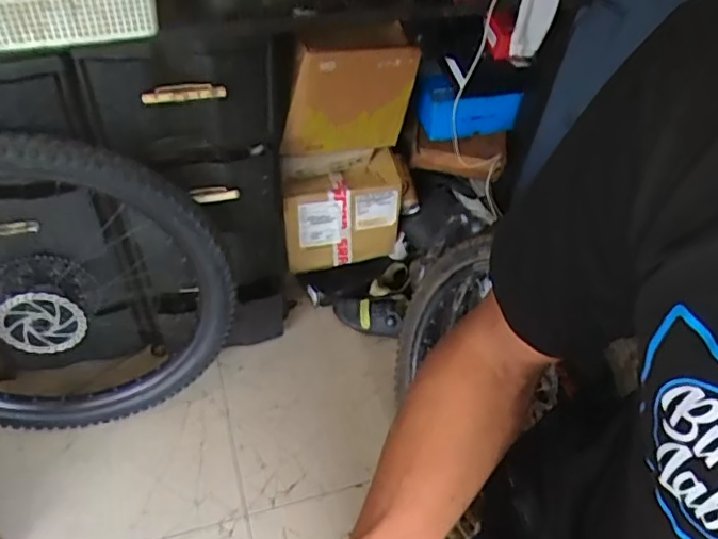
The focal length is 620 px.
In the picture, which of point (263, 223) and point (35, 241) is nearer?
point (35, 241)

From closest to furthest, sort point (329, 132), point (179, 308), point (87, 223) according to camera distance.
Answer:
point (87, 223) < point (329, 132) < point (179, 308)

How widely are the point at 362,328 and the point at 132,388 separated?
0.58m

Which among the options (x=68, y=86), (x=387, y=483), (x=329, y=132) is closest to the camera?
(x=387, y=483)

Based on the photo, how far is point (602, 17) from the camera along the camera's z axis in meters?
1.21

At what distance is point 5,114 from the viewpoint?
101.7 cm

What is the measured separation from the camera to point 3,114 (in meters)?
1.01

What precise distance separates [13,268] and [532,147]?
3.609ft

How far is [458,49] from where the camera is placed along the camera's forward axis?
126.8 centimetres

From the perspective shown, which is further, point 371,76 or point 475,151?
point 475,151

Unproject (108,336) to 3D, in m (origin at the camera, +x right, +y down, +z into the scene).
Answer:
(-0.557, 0.148, 1.373)

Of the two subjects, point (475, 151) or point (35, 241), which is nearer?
point (35, 241)

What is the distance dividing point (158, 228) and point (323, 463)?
0.64 metres

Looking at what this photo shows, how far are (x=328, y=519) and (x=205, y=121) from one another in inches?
33.81

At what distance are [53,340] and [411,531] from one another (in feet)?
3.37

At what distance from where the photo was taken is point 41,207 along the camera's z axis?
43.05 inches

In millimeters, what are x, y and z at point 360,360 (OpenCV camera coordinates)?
(4, 235, 1596)

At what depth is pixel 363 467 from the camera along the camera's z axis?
4.636 feet

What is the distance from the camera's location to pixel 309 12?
3.372 ft

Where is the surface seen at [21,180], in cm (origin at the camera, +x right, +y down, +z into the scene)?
(-56.6, -14.9, 103.7)

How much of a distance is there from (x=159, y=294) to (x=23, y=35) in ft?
2.05

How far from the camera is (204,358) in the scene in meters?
1.37

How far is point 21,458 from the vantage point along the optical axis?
1382 millimetres
